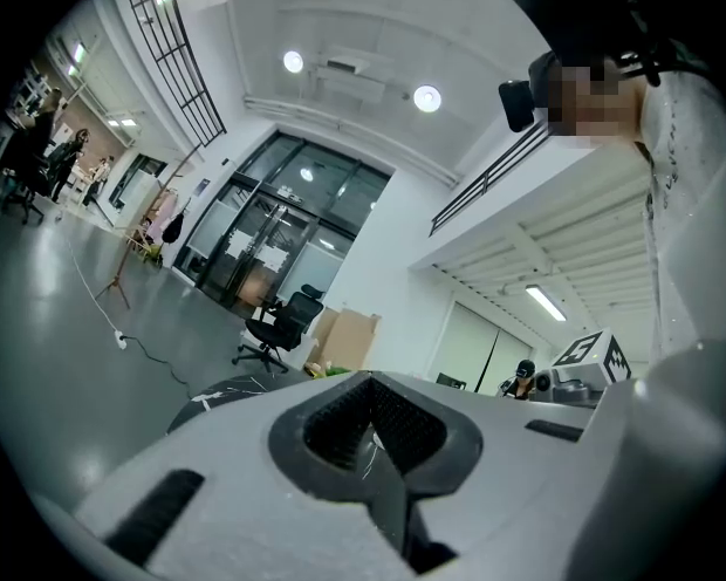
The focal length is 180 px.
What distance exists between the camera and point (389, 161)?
3549 millimetres

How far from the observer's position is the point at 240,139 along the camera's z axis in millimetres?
3013

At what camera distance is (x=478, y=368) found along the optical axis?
3.508 meters

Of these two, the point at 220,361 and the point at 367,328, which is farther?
the point at 367,328

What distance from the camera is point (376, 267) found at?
3.355 meters

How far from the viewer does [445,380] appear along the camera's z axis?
9.857ft

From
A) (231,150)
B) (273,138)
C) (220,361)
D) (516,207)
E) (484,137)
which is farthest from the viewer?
(273,138)

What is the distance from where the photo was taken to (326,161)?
367.5 centimetres

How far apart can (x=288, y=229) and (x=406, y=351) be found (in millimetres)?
3443

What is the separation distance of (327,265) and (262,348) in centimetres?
205.5

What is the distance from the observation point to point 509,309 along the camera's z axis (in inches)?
134.94

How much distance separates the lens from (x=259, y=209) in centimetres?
335.9

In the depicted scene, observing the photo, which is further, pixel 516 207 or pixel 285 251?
pixel 285 251

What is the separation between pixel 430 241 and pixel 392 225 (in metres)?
0.891

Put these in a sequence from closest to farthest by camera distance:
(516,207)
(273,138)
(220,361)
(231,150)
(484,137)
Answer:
(516,207) < (220,361) < (484,137) < (231,150) < (273,138)

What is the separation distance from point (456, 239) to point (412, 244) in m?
1.378

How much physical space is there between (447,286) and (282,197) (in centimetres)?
405.6

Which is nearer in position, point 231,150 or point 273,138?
point 231,150

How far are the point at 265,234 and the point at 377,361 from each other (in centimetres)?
338.6

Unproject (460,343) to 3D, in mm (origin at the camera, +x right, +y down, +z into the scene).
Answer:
(2143, 1188, 3514)

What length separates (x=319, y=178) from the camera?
360.8cm

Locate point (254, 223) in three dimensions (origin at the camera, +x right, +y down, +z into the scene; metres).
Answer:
(-2.322, -1.426, 3.321)

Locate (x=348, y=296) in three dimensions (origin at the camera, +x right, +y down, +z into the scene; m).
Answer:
(-0.270, 0.119, 3.241)
